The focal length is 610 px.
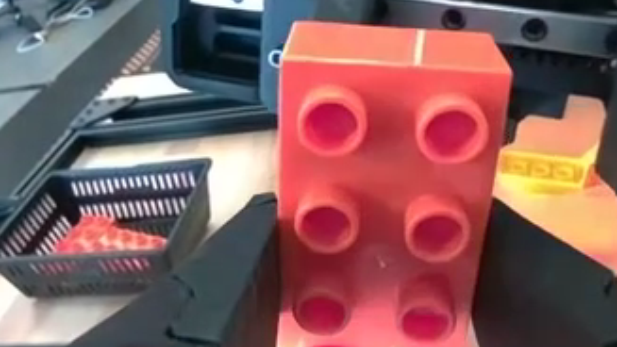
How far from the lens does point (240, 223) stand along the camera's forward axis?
0.309ft

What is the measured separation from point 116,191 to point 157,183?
0.132 feet

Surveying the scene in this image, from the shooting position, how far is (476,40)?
8.8 cm

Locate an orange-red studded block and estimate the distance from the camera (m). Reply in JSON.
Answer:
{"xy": [389, 187], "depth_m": 0.087}

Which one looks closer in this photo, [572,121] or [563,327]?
[563,327]

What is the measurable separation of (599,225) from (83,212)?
0.411 m

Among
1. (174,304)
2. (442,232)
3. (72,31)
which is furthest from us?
(72,31)

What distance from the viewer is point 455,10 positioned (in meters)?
0.148

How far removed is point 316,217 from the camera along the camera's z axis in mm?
91

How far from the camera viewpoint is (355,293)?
97 mm

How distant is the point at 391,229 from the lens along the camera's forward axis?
0.091 metres

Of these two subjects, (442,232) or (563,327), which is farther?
(442,232)

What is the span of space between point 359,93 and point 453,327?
0.130 ft

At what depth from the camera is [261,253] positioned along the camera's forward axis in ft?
0.271

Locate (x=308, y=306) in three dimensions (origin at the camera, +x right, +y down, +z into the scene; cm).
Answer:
(0.0, 2.1, 9.8)

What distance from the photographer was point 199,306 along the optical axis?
0.068 meters

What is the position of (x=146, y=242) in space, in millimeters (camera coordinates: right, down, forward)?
(-125, 52, 479)
